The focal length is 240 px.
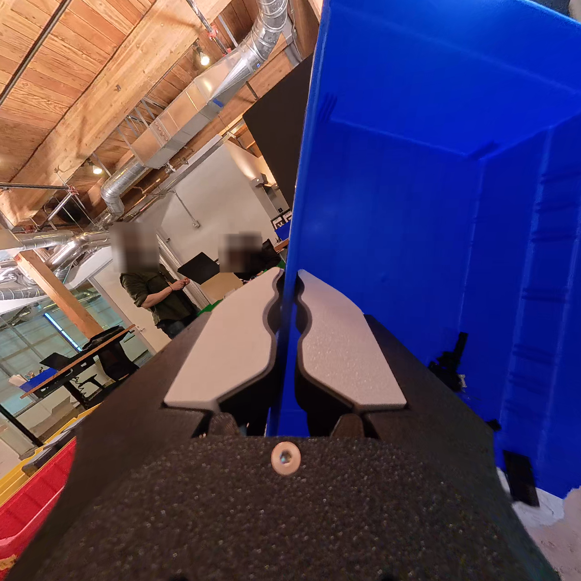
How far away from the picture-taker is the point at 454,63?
153 mm

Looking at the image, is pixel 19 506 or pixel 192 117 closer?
pixel 19 506

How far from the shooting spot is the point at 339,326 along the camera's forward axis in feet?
0.290

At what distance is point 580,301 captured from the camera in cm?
16.0

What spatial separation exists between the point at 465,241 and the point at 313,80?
19.3cm

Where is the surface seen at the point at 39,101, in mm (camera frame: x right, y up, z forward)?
(-2582, 1947, 2507)

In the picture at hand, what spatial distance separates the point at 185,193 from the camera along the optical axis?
4.839 metres

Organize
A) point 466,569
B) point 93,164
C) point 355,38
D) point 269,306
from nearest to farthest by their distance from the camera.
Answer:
point 466,569 → point 269,306 → point 355,38 → point 93,164

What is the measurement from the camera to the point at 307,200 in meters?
0.195

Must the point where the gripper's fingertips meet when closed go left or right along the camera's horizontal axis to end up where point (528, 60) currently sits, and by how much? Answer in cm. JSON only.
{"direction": "right", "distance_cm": 14.5}

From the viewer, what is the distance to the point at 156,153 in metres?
3.009

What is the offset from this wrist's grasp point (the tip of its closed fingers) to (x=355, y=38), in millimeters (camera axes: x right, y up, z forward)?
(40, 142, 3)

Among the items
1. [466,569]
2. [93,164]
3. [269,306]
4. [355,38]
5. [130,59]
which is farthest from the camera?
[93,164]

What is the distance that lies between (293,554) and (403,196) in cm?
23.1

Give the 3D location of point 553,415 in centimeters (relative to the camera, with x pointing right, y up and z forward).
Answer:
(18.2, -8.6, 16.9)

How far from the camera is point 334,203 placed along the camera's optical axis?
0.200 meters

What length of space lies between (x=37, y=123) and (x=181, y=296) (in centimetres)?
254.3

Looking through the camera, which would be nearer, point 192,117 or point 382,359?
point 382,359

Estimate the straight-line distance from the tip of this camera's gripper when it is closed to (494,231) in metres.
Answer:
0.192

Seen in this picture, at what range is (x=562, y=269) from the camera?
16.9 centimetres

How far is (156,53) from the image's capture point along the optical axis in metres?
2.453

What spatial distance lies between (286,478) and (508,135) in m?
0.277

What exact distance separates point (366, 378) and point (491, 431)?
15.9 cm

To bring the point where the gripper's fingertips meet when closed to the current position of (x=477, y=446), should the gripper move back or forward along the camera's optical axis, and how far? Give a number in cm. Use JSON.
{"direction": "back", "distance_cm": 8.8}

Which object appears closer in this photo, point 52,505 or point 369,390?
point 369,390

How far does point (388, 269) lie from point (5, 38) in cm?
352.7

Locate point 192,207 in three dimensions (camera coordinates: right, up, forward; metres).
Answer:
(-1.983, 1.672, 4.907)
